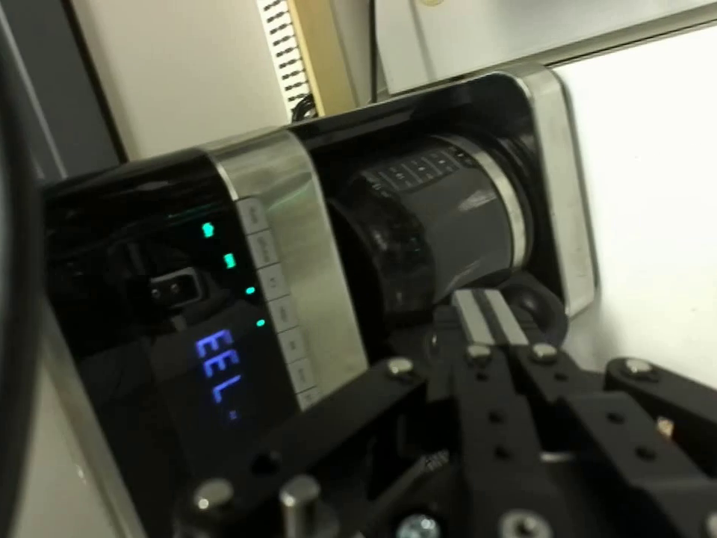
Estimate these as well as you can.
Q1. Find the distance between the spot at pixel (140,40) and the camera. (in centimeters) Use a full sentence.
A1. The camera is separated from the spot at pixel (140,40) by 60.2 cm.

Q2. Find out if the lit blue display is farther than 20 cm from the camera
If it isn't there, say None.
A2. yes

